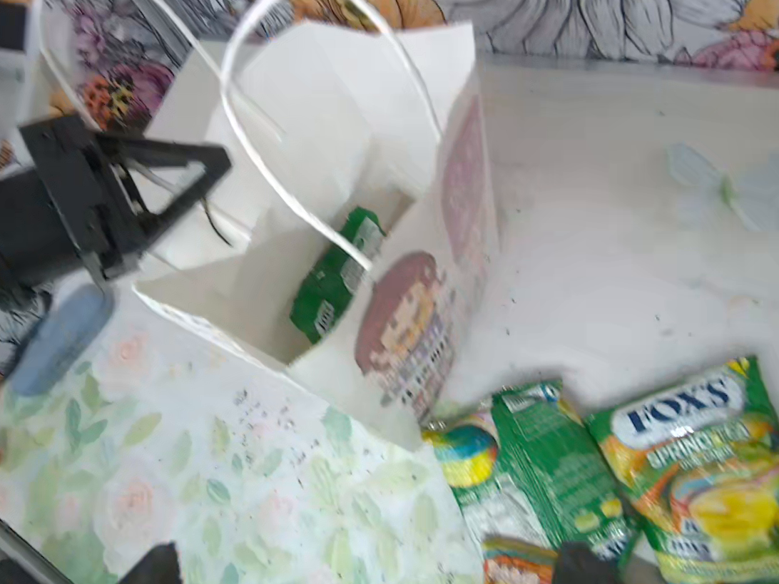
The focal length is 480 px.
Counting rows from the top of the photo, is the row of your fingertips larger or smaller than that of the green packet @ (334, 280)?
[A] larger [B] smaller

[A]

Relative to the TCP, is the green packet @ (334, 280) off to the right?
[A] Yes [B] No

[B]

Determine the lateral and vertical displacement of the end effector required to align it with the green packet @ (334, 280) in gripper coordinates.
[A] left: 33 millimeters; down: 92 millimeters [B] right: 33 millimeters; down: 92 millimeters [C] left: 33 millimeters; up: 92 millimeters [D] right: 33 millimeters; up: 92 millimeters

[A]

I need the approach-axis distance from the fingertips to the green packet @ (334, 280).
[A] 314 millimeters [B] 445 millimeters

[A]

